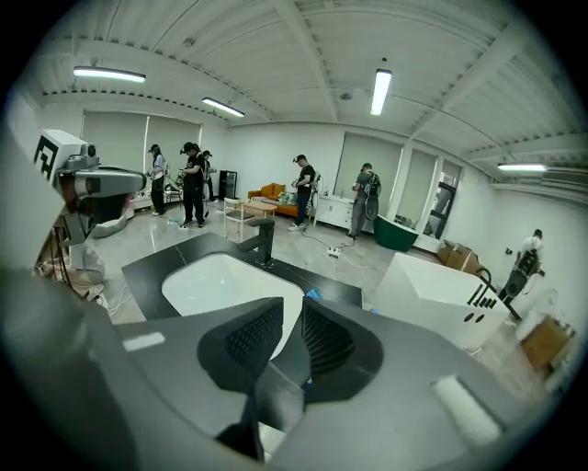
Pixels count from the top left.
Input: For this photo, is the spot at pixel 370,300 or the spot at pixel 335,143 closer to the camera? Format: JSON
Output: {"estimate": "spot at pixel 370,300"}
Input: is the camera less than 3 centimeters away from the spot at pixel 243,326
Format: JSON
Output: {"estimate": false}
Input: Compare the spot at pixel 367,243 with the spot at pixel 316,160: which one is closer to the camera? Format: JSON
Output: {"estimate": "spot at pixel 367,243"}
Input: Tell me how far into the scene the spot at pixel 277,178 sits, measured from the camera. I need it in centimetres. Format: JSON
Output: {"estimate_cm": 416}
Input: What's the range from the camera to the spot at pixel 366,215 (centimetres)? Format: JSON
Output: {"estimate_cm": 272}
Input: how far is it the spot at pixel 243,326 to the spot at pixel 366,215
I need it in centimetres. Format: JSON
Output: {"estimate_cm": 309}
